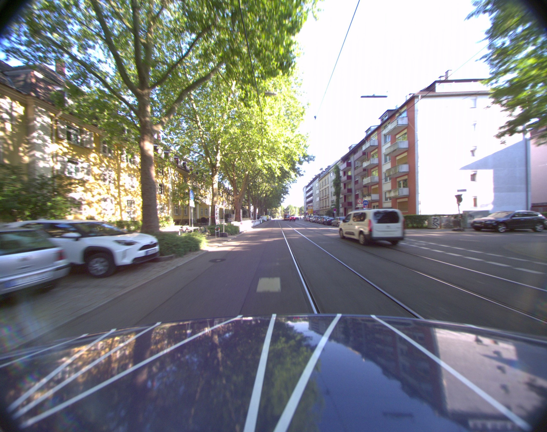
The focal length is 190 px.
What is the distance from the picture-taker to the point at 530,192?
1038 inches

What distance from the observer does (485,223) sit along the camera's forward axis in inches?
600

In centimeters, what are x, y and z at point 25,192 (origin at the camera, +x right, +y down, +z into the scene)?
(-1496, -154, 1154)

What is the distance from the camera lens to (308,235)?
15564 millimetres

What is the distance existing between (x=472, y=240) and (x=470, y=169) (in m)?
14.9

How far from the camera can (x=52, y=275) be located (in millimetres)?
3777

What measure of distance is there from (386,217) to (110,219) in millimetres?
22047

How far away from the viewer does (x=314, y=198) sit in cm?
7874

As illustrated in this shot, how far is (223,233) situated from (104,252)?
11.1 m

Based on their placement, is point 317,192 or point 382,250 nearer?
point 382,250

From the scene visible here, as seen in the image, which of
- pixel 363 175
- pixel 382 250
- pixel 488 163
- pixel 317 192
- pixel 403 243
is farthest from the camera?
pixel 317 192

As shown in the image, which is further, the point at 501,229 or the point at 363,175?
the point at 363,175

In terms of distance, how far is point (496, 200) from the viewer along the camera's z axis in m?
21.2

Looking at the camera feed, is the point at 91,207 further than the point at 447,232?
Yes

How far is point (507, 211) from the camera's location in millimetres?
21270

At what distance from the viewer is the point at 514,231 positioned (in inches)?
633

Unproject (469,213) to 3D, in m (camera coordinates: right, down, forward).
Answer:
(18.22, -0.40, 17.95)

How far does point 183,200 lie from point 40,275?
96.0 ft

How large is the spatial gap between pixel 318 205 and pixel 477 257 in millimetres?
66782

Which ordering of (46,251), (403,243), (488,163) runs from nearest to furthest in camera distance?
(46,251)
(403,243)
(488,163)

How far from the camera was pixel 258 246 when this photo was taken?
10.8 m

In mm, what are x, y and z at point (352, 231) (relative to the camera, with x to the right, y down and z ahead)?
(4325, 714, 10648)

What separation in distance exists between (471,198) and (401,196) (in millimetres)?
7132
